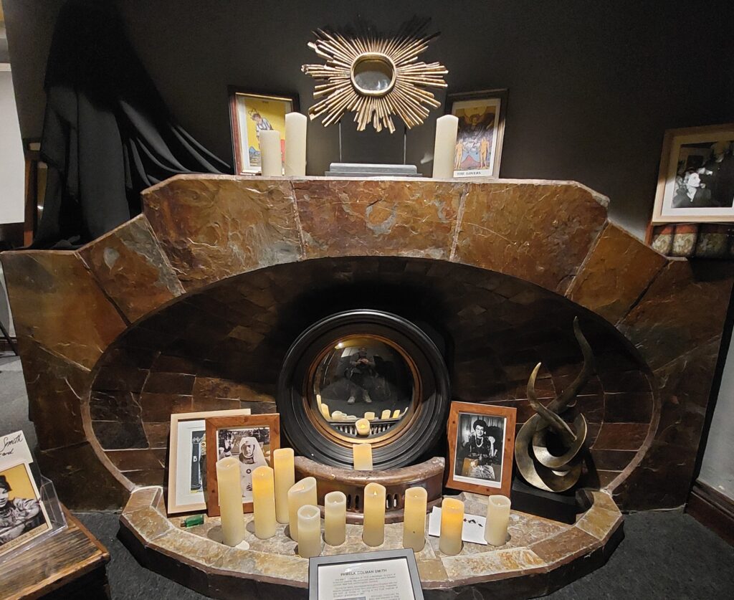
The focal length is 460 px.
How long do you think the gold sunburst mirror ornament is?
around 336 mm
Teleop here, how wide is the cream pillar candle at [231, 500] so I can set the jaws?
around 50 mm
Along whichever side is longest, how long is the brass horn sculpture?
around 436 mm
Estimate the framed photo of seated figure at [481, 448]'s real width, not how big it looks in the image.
around 173 mm
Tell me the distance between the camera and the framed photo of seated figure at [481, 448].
around 1209 mm
